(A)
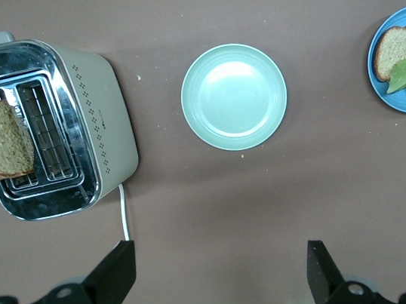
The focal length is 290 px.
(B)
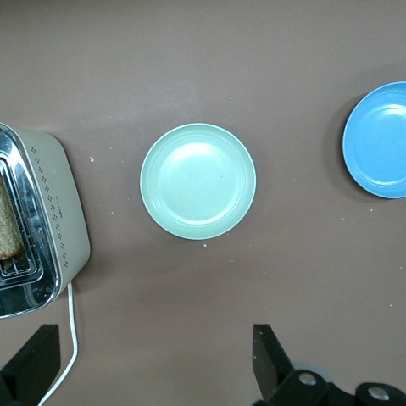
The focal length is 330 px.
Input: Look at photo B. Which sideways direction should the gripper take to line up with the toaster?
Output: left
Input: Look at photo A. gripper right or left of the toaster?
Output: right
